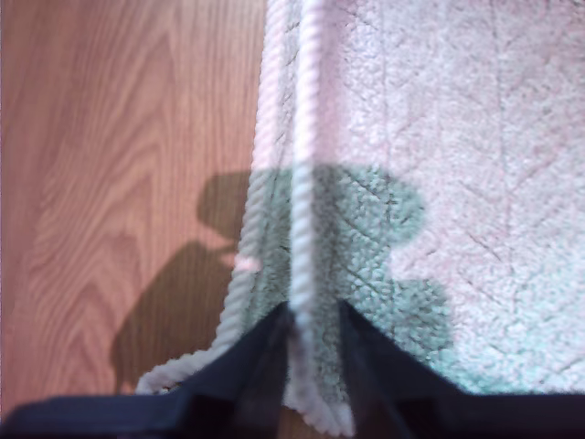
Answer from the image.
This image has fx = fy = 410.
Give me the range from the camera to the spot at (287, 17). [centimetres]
~18.9 cm

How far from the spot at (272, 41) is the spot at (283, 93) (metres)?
~0.029 m

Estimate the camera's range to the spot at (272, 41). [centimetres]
~19.2 cm

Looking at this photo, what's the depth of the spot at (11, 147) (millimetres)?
~229 mm

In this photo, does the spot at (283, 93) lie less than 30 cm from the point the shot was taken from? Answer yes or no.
yes

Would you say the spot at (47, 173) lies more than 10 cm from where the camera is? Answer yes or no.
yes

